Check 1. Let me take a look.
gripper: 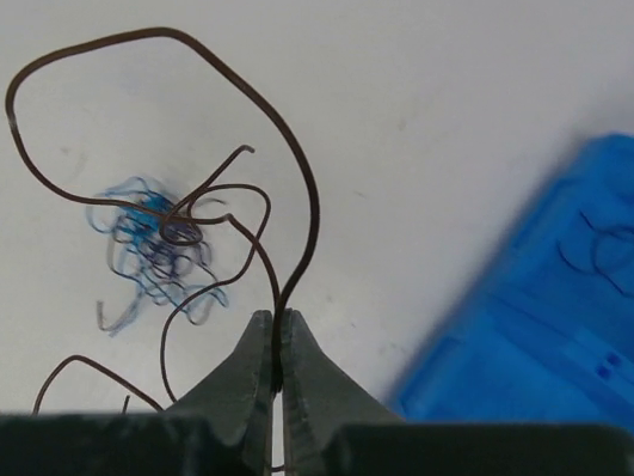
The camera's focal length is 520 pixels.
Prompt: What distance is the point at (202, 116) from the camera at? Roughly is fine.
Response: 16 inches

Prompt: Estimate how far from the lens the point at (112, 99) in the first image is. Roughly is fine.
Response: 16 inches

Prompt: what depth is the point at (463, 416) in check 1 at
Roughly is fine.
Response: 18 inches

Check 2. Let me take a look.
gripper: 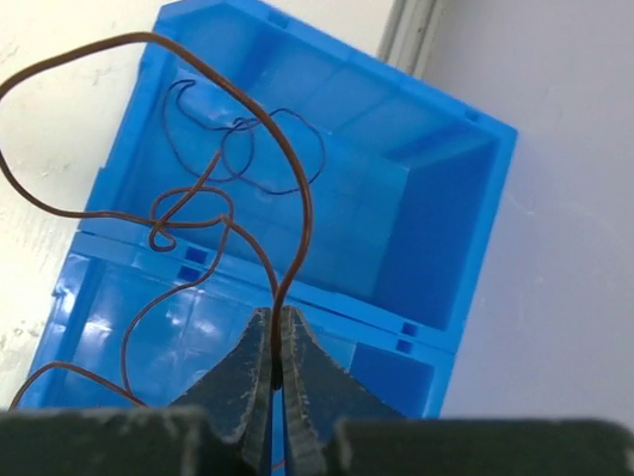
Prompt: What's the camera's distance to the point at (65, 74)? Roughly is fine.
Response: 14 inches

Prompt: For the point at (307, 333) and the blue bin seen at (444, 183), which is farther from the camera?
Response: The blue bin seen at (444, 183)

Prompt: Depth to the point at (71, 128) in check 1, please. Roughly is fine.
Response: 16 inches

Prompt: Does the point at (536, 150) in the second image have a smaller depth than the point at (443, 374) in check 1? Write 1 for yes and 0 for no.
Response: 1

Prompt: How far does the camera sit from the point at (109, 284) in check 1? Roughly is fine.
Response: 16 inches

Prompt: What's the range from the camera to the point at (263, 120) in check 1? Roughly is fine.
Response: 17 inches

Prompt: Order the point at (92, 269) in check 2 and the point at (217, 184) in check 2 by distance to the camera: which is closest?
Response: The point at (92, 269) in check 2

